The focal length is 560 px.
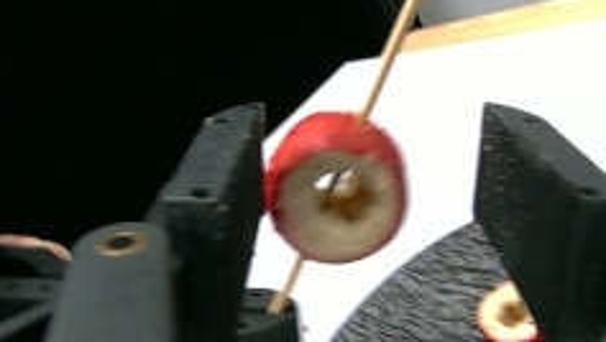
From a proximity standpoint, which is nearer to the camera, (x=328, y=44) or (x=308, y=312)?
(x=308, y=312)

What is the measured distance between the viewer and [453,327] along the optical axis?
228mm

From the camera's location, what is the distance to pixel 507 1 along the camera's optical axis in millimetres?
1577

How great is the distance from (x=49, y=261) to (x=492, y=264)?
0.170m

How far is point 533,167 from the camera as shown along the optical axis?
8.4cm

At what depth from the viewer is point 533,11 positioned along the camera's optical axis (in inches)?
19.64

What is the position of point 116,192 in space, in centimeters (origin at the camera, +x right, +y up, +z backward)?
(-41.5, -4.6, -126.8)

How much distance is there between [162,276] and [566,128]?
0.971 ft

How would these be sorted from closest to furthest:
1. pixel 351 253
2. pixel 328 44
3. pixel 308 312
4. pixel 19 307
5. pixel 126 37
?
pixel 351 253, pixel 19 307, pixel 308 312, pixel 126 37, pixel 328 44

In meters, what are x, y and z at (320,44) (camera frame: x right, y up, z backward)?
(0.053, 0.364, -1.566)

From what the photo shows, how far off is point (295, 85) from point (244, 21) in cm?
22.1

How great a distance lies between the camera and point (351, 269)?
1.064ft

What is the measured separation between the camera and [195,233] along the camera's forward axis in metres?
0.074

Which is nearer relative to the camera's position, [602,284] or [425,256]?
[602,284]

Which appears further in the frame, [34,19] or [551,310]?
[34,19]

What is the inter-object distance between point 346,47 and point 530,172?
5.147 feet

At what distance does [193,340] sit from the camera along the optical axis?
0.260 feet

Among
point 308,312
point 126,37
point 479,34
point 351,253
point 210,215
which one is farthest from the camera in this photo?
point 126,37

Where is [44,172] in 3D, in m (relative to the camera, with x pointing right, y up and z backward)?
(-0.539, 0.000, -1.189)

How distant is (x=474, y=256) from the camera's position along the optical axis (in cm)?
24.4

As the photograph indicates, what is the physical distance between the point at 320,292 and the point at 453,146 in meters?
0.131

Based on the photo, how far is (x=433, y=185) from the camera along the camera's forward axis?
0.343m

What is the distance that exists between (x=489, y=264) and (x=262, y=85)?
4.176 ft
